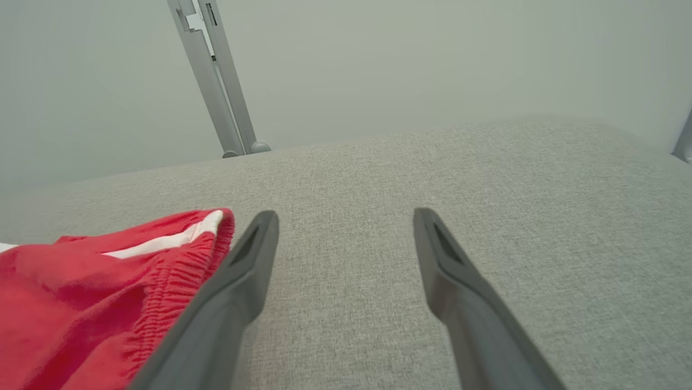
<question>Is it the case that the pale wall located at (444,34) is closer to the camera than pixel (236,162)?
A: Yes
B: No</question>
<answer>B</answer>
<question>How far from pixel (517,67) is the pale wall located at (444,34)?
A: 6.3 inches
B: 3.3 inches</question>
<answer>A</answer>
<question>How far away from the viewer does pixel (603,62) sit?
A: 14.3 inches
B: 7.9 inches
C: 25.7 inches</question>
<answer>C</answer>
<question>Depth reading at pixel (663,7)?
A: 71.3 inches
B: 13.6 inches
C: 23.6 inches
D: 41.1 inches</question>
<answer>C</answer>
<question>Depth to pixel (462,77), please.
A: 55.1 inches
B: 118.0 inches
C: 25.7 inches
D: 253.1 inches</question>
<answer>C</answer>
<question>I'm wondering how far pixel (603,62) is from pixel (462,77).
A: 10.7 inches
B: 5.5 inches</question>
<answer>A</answer>
